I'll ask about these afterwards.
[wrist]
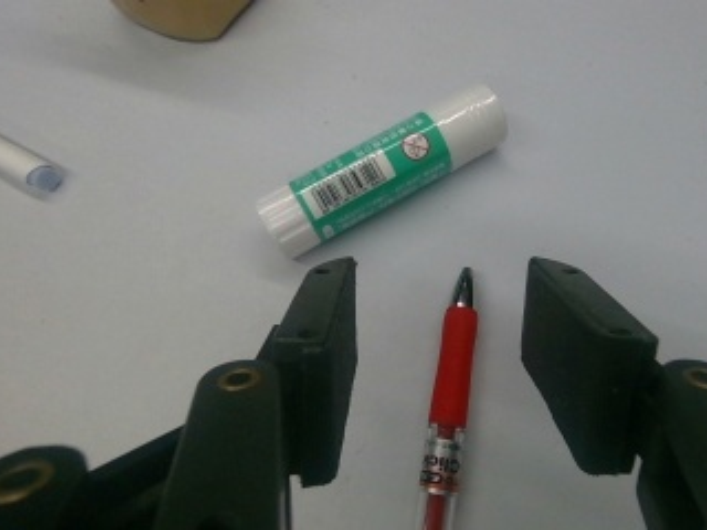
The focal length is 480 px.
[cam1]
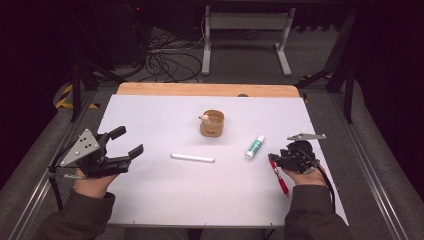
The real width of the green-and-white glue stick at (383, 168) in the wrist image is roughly 0.025 metres.
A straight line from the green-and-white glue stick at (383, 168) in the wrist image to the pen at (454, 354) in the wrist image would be 0.069 metres long.
